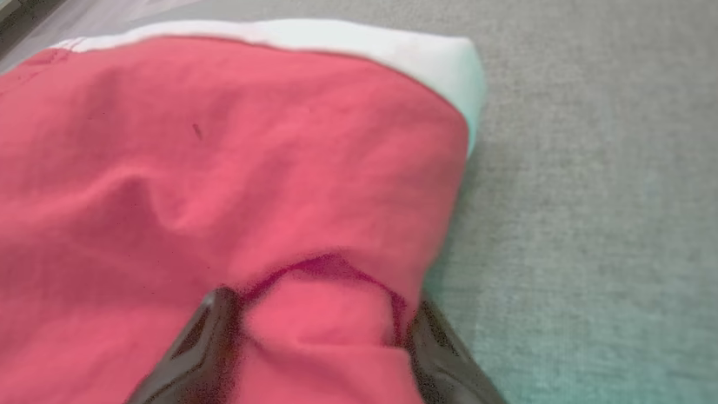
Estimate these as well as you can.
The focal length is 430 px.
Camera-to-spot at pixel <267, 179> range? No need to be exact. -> roughly 9 cm
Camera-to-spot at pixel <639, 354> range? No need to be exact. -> roughly 8 cm
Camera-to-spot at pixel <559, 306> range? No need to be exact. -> roughly 9 cm
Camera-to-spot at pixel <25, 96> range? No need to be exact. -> roughly 11 cm
